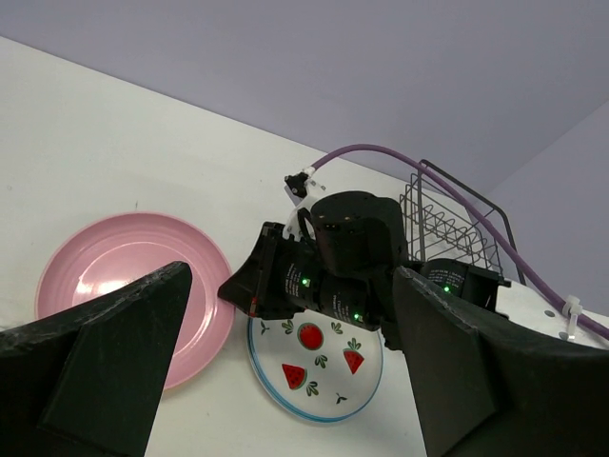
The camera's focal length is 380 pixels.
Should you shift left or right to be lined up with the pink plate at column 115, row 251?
Left
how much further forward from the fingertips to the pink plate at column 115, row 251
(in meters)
Approx. 0.180 meters
